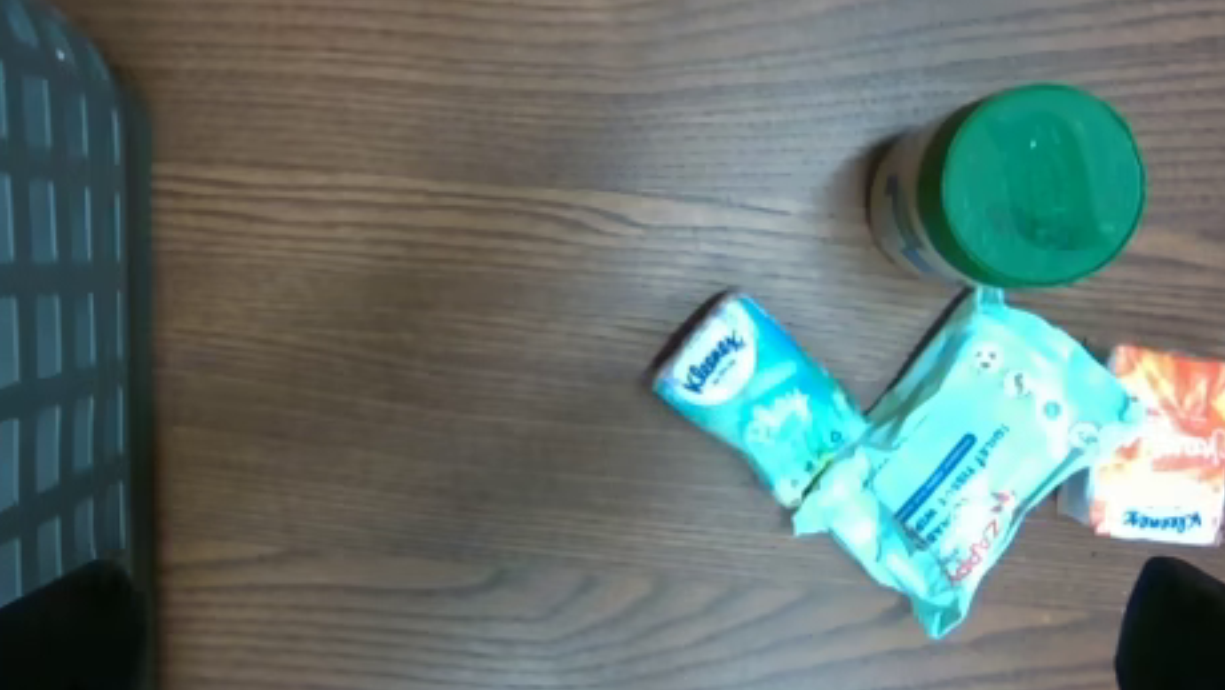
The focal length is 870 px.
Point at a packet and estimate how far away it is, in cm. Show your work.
Position in the image: (1005, 411)
Edge pixels: (874, 574), (1070, 339)
Size in the image = sqrt((1070 - 874)**2 + (574 - 339)**2) = 306 px
Physical size ~ 11.9 cm
Depth = focal length * physical size / size in the image = 870 * 11.9 / 306 = 33.8 cm
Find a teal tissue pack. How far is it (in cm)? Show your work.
Position in the image: (738, 379)
Edge pixels: (687, 330), (826, 463)
Size in the image = sqrt((826 - 687)**2 + (463 - 330)**2) = 192 px
Physical size ~ 7.3 cm
Depth = focal length * physical size / size in the image = 870 * 7.3 / 192 = 33.1 cm
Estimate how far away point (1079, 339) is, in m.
0.36
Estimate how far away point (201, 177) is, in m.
0.37
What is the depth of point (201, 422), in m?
0.37
